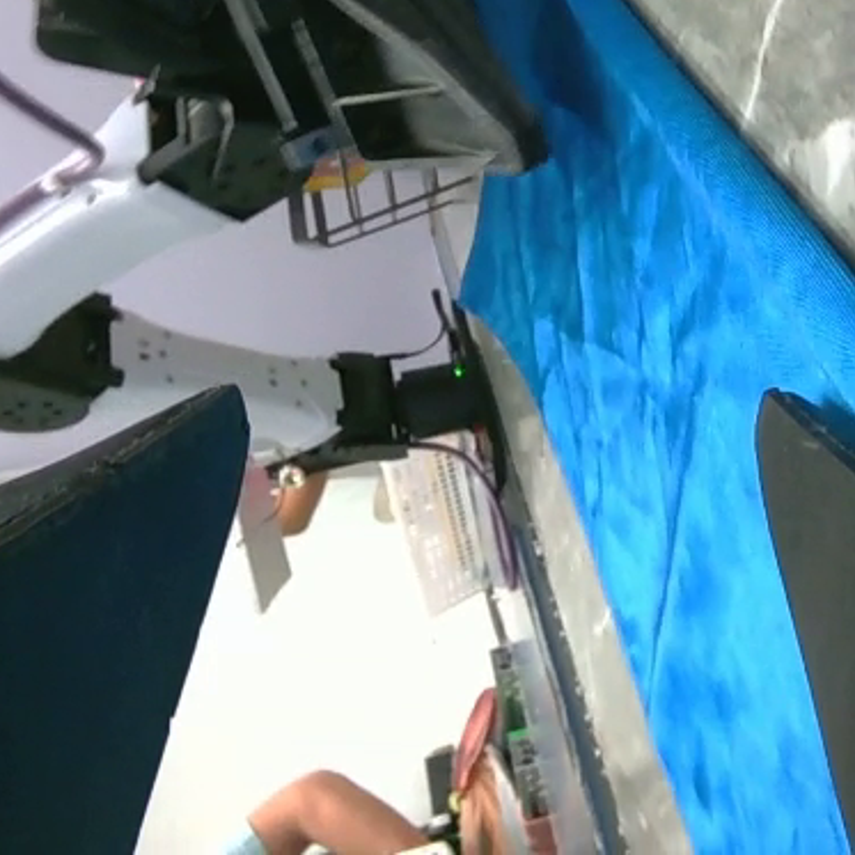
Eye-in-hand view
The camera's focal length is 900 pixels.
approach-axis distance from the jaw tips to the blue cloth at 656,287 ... 6.1 cm
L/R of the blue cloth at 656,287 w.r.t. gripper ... right
